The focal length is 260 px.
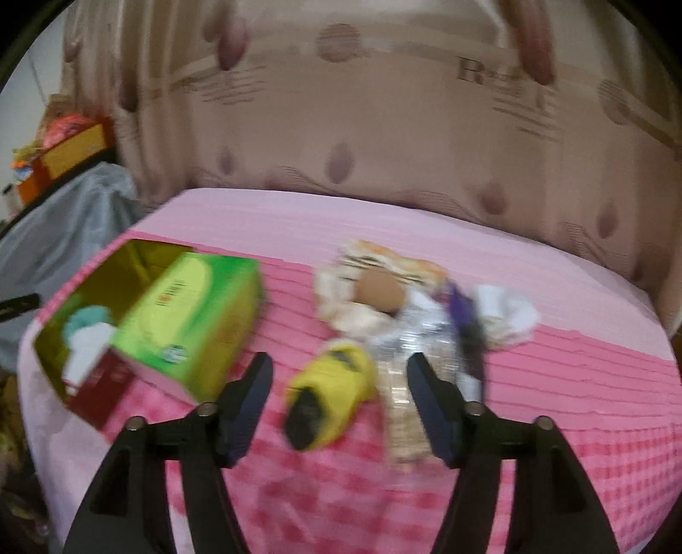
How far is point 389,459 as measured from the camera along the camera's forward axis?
15.8 cm

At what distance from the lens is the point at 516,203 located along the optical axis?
35.1 cm

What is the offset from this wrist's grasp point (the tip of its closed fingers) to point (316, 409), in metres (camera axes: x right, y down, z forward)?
(-0.018, 0.049, 0.040)

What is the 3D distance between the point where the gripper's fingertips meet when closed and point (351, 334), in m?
0.078

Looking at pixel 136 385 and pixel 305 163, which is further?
pixel 305 163

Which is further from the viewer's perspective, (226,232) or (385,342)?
(226,232)

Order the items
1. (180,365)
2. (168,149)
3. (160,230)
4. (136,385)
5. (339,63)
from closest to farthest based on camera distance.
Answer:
(180,365), (136,385), (339,63), (160,230), (168,149)

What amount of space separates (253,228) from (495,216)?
1.350 ft

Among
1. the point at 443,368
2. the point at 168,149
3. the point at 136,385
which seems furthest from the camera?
the point at 168,149

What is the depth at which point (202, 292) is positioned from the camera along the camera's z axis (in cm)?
19.7

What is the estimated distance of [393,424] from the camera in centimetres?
15.7

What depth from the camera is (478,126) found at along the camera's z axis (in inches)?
12.14

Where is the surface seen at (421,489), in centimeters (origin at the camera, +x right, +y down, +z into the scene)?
(5.7, 14.2, 13.9)

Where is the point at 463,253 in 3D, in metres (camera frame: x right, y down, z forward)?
(0.176, -0.048, 0.346)

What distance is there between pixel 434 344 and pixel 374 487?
11.4 centimetres

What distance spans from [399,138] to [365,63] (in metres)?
0.145

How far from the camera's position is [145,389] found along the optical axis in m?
0.189

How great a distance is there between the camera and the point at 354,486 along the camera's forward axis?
0.472 feet

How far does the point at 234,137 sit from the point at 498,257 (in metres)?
0.562

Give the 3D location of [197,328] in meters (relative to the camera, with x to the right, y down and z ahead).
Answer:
(-0.105, 0.030, 0.171)

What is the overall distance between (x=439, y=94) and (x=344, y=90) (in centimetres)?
15.6

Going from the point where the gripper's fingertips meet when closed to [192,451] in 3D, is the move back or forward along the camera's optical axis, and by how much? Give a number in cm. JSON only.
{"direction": "back", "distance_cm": 7.8}

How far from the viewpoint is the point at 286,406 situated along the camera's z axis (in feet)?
0.620

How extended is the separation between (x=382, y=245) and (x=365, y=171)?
0.165 metres

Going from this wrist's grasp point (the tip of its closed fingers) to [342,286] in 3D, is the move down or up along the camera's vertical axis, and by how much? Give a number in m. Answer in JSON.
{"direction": "up", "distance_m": 0.037}

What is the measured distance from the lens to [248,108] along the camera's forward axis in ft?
1.372

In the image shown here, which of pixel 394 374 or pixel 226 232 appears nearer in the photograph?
pixel 394 374
